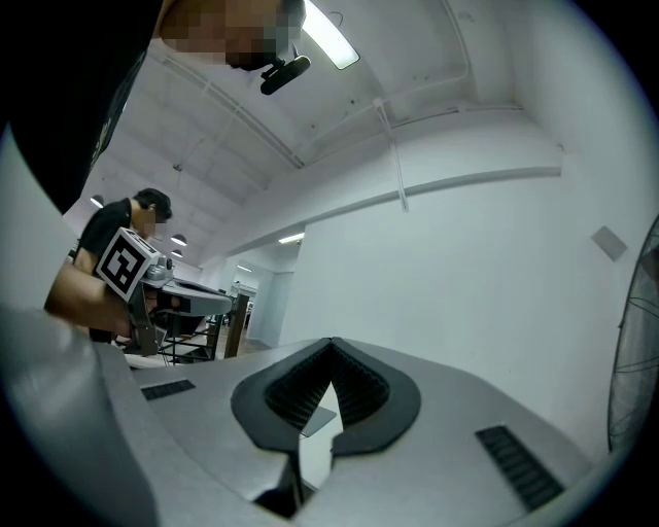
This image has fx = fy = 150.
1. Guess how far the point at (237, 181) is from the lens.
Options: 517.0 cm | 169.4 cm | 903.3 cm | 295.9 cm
295.9 cm
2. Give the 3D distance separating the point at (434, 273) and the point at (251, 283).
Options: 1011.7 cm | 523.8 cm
523.8 cm
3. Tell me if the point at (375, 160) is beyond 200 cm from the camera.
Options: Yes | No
No
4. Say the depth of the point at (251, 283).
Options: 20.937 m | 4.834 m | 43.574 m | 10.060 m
4.834 m
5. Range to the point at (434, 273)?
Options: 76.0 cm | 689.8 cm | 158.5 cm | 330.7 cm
76.0 cm
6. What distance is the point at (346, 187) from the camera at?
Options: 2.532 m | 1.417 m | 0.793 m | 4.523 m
1.417 m
